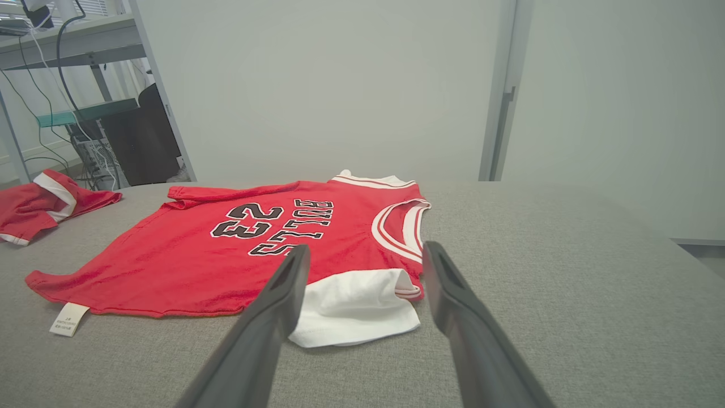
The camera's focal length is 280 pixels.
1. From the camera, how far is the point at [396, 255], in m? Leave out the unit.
0.30
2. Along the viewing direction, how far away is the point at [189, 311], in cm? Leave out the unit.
27
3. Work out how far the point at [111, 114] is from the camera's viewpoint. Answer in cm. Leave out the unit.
135
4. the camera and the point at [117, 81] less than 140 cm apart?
no
